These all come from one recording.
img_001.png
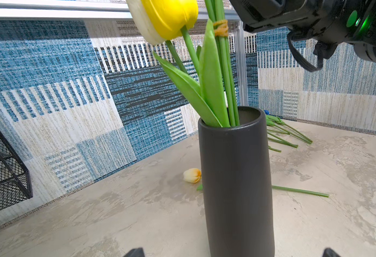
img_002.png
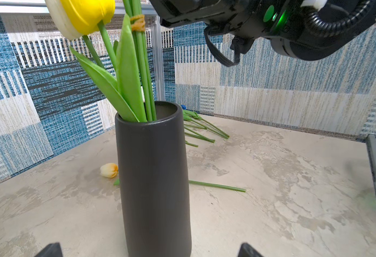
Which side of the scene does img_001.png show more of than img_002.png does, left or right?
left
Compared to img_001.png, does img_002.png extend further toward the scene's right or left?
right
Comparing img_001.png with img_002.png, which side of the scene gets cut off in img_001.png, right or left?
right
